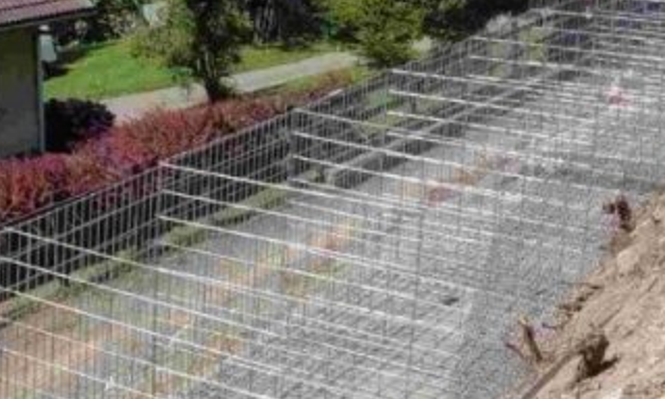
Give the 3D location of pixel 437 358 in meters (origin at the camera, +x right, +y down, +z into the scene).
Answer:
(0.69, 1.05, 9.47)

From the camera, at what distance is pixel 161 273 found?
10.1 meters

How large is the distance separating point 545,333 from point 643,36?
494 cm

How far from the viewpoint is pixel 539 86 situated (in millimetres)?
12911

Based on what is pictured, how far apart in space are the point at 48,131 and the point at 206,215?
26.9 ft

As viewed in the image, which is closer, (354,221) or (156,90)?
(354,221)

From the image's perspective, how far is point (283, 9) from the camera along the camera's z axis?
29.6 metres

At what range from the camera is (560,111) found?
41.1 ft

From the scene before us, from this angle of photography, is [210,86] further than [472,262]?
Yes

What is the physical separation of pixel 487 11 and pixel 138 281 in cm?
1185

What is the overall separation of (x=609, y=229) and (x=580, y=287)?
1.18 metres

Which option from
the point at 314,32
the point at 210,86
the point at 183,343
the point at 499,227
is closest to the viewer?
the point at 183,343

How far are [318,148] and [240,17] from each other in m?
9.02

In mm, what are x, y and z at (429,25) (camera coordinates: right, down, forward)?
(1461, -2633, 21612)

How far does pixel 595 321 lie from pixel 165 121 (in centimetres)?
846

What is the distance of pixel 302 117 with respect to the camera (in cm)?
1228

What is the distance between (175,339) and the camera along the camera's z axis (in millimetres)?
9003

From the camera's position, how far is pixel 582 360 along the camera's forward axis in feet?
28.1

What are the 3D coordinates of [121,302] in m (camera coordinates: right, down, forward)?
(-1.64, 0.80, 11.01)

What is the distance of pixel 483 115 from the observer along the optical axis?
1252 centimetres

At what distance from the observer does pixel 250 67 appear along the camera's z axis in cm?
2778

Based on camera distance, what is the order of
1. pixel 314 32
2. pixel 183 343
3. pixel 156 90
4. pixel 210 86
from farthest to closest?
pixel 314 32 → pixel 156 90 → pixel 210 86 → pixel 183 343

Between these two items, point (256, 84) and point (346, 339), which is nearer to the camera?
point (346, 339)
